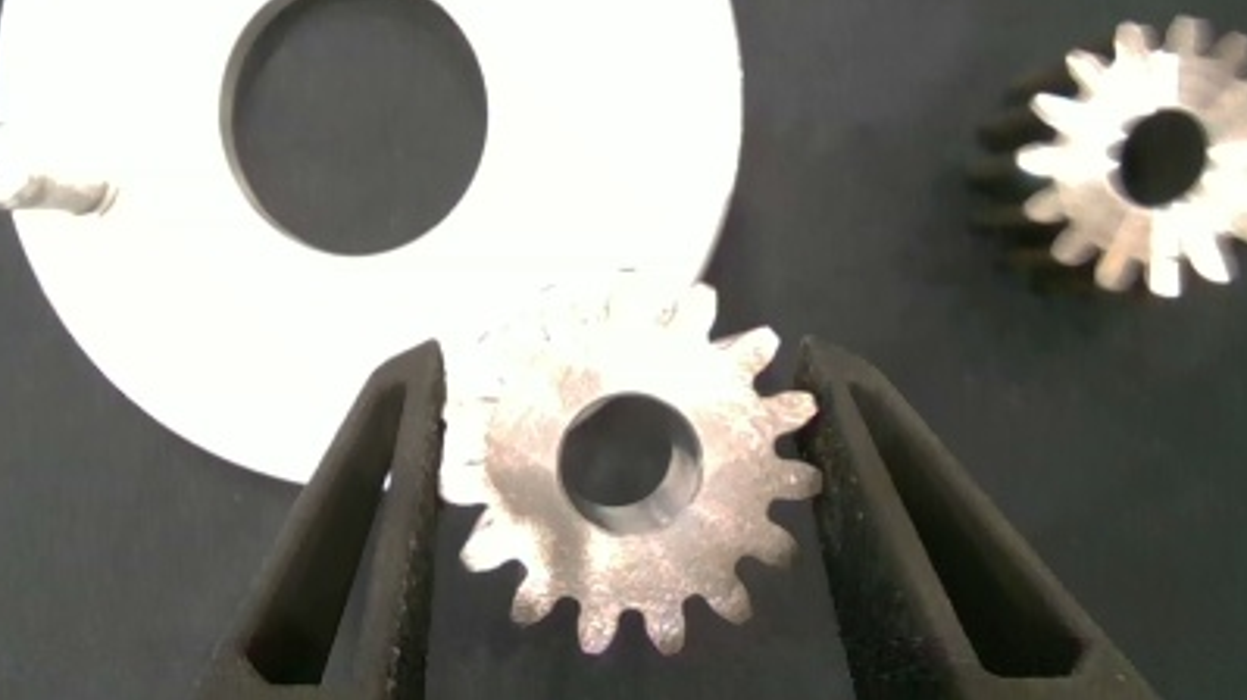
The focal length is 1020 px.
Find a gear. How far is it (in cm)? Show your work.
Location: (610, 357)
Opposite edges: (629, 276), (629, 607)
Apparent size = 607 - 276 = 331 px
Real size ≈ 3.6 cm
Distance = focal length × real size / apparent size = 1020 × 3.6 / 331 = 11.1 cm
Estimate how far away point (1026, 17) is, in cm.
17.7
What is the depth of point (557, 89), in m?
0.18
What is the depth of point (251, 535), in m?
0.20
